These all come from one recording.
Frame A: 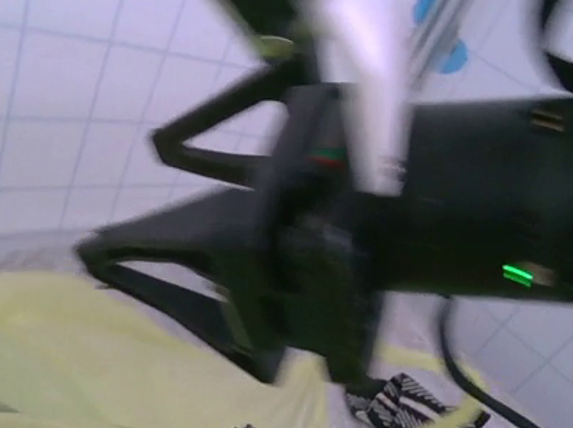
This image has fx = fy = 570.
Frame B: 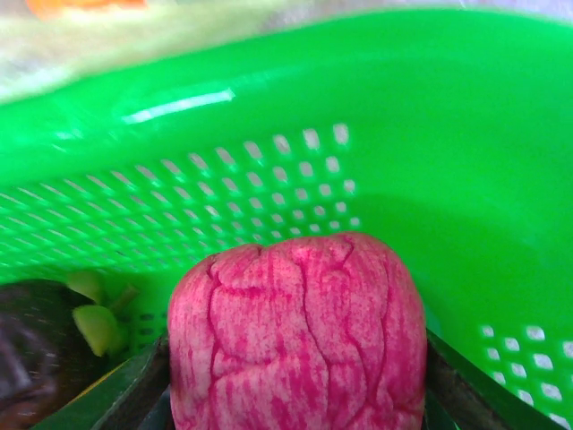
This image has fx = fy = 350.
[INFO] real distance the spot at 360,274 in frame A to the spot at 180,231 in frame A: 4.8 cm
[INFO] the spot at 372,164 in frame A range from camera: 14.8 cm
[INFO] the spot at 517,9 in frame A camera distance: 73.6 cm
